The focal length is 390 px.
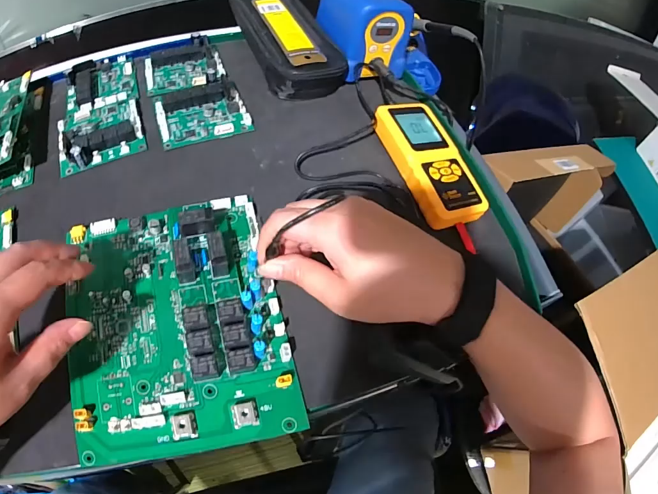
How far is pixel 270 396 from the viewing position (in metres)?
0.27

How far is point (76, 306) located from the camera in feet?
0.87

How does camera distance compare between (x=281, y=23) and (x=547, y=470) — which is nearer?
(x=547, y=470)

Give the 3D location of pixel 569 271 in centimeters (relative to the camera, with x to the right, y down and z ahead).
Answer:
(57.3, 4.0, 80.2)

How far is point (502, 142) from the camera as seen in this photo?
1.946 feet

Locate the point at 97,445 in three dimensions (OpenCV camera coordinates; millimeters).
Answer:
(-163, 140, 218)

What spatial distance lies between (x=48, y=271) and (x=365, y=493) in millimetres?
545

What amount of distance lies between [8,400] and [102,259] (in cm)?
16.7

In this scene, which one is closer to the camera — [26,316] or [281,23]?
[26,316]

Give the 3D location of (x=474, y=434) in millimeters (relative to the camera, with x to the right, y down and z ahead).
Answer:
(278, 330, 626)

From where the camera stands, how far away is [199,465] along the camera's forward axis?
0.91 m

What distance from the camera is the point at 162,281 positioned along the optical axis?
11.49 inches

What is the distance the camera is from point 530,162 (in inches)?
21.68

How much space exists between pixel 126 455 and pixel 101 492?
439 mm

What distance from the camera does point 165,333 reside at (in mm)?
273

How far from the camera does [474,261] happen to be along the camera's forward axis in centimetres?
37.0

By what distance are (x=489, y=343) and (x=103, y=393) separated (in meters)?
0.27

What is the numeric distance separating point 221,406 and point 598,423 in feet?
0.99

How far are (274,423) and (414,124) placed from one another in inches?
12.56

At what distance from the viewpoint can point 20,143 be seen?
326 millimetres
